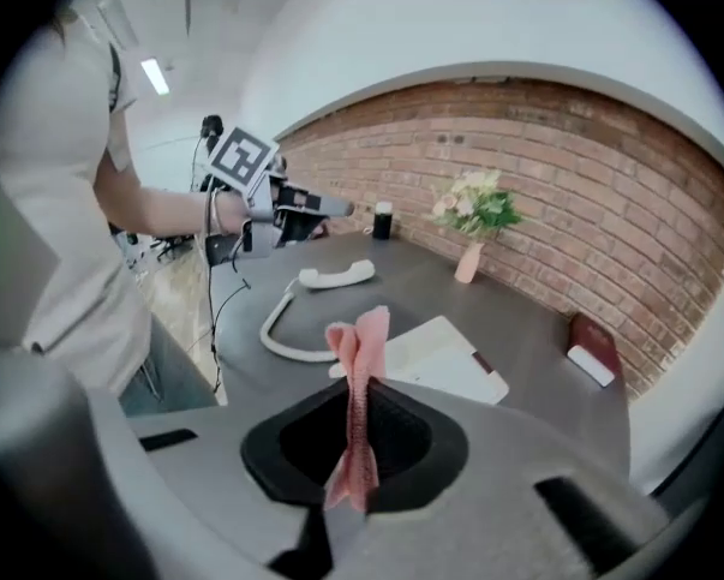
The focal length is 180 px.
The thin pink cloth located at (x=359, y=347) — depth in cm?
The thin pink cloth located at (x=359, y=347) lies at roughly 11.1 cm from the camera.
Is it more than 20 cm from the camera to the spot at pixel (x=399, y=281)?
yes
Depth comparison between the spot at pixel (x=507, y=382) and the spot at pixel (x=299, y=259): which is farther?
Between the spot at pixel (x=507, y=382) and the spot at pixel (x=299, y=259), the greater distance from the camera belongs to the spot at pixel (x=299, y=259).
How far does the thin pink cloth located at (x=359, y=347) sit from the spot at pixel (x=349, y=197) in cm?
A string stretched from the spot at pixel (x=349, y=197) to the thin pink cloth located at (x=359, y=347) would measure 113.6 cm.
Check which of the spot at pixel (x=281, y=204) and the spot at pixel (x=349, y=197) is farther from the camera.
For the spot at pixel (x=281, y=204) versus the spot at pixel (x=349, y=197), the deeper object is the spot at pixel (x=349, y=197).
